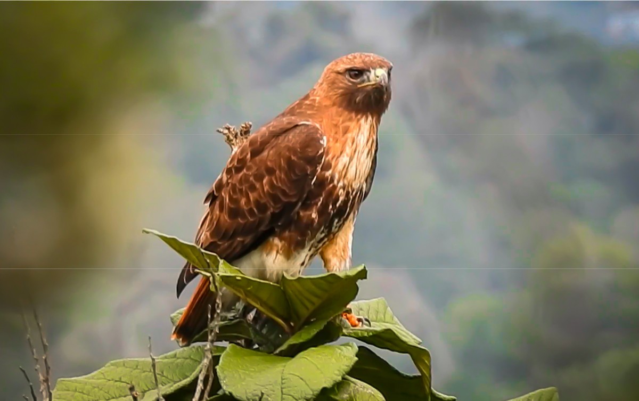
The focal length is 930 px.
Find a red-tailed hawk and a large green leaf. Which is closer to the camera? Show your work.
Red-tailed hawk: at (295, 183), depth ≈ 129.0 cm
Large green leaf: at (233, 278), depth ≈ 110.3 cm
Comparison: 110.3 < 129.0
Closer to the camera: large green leaf
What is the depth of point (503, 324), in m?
1.541
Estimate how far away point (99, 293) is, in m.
1.448
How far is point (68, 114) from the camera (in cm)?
146.4
